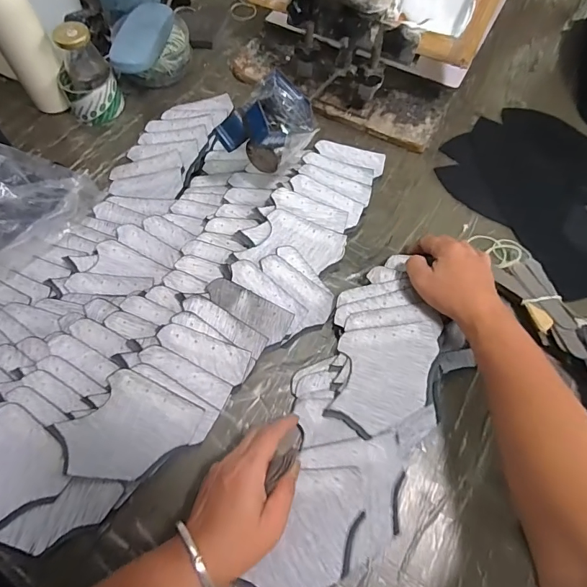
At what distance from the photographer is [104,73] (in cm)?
55.8

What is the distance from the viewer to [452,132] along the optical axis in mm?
610

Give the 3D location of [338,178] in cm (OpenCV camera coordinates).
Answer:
(6.1, -16.3, 55.0)

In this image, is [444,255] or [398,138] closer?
[444,255]

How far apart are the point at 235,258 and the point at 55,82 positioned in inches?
16.06

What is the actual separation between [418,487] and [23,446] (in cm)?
38.9

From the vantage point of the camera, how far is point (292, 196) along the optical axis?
51.1 centimetres

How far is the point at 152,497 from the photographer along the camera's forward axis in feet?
1.333

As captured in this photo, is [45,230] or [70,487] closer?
[70,487]

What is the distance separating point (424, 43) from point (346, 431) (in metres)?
0.509

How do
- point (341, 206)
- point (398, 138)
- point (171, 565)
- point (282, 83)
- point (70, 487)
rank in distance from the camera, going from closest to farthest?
point (171, 565)
point (70, 487)
point (282, 83)
point (341, 206)
point (398, 138)

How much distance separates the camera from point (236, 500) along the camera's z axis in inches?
13.20

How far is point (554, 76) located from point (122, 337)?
77.0 centimetres

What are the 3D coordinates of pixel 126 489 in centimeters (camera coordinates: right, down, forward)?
(-16.3, 18.7, 39.7)

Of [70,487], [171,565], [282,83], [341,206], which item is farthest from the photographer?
[341,206]

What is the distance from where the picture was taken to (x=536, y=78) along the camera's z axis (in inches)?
25.83

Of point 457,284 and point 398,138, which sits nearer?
point 457,284

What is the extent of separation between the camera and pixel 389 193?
1.846 feet

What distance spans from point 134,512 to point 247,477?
0.141 m

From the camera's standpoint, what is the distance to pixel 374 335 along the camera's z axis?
0.453 metres

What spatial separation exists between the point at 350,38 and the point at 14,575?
725 millimetres

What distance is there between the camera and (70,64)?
54.8 cm

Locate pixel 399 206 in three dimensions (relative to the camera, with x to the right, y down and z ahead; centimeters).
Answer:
(14.5, -12.4, 55.6)
